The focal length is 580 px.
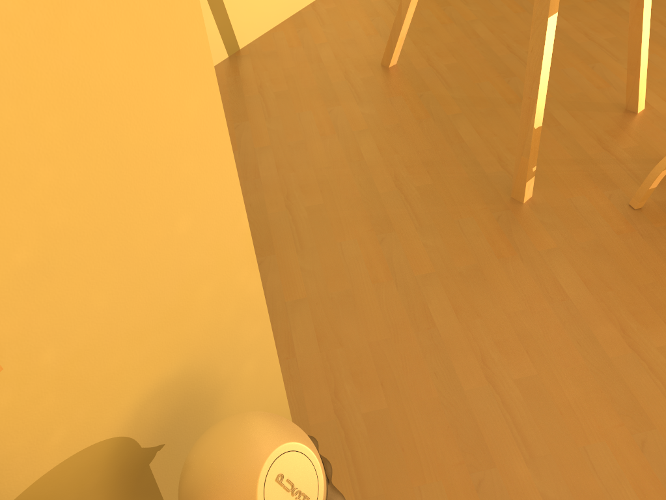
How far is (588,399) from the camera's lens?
4.57ft

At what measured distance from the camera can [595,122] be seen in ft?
7.26

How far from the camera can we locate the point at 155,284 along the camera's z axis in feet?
2.63

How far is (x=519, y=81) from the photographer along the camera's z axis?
2.46 m

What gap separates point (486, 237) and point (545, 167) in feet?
1.43

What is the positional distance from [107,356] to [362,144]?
5.21 ft

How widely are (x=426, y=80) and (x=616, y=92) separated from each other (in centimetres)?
77

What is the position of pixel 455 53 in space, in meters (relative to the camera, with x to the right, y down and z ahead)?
(0.57, -0.91, 2.68)

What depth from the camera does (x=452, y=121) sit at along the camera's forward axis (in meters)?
2.28

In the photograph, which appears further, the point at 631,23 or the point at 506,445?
the point at 631,23

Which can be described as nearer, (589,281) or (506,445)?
(506,445)

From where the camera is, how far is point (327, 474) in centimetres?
90

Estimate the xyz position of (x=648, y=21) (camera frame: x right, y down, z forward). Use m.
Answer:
(1.10, -0.80, 2.01)

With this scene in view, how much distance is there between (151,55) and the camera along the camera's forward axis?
659 millimetres

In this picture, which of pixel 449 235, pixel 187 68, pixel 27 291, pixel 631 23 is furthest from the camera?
pixel 631 23

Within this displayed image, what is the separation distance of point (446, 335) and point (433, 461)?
1.17ft

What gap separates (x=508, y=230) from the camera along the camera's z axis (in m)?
1.82

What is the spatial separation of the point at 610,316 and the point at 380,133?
1091 mm

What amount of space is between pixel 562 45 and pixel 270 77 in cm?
136

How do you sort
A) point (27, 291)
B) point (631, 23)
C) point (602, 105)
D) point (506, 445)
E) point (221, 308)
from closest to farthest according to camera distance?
1. point (27, 291)
2. point (221, 308)
3. point (506, 445)
4. point (631, 23)
5. point (602, 105)

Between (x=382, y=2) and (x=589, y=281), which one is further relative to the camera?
(x=382, y=2)

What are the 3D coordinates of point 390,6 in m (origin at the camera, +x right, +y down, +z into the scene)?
(0.31, -1.30, 3.10)

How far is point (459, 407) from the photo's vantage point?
1.40 m
